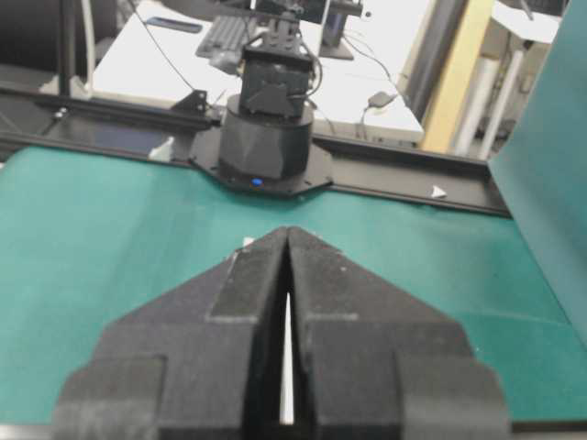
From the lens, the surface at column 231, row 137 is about 77 centimetres away.
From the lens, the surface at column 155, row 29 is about 139 centimetres away.
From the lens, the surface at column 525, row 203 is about 81 centimetres away.
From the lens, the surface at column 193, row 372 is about 7 centimetres away.
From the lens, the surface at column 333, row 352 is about 8 centimetres away.
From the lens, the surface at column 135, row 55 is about 120 centimetres away.
